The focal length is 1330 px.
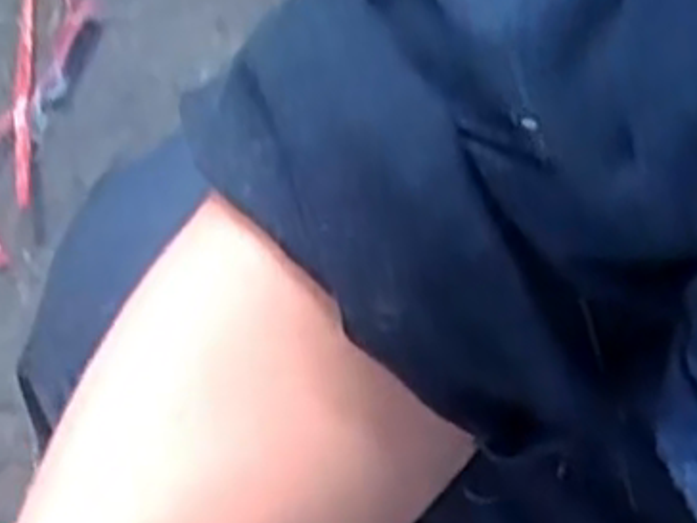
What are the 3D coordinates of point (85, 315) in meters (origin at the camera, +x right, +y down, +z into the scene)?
(-0.073, 0.015, 0.365)

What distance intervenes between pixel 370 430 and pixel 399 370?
1.5 centimetres

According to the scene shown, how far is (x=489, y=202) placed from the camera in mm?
264

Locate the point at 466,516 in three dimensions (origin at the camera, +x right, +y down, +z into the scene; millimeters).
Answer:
(32, 70, 365)

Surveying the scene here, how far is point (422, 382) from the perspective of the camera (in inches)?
11.34

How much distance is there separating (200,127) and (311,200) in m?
0.037

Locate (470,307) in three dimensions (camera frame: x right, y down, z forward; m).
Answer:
(0.025, 0.010, 0.274)

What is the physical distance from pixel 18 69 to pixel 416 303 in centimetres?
71.3

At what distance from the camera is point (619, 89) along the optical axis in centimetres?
24.2

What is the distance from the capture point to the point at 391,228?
27.0cm

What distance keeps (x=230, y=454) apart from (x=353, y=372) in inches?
1.23

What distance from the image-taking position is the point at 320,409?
28.1 centimetres

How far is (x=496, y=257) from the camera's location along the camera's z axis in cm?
26.7

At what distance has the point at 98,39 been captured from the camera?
956mm

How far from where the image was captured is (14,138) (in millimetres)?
904

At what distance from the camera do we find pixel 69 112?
930mm

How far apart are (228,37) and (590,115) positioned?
766 mm
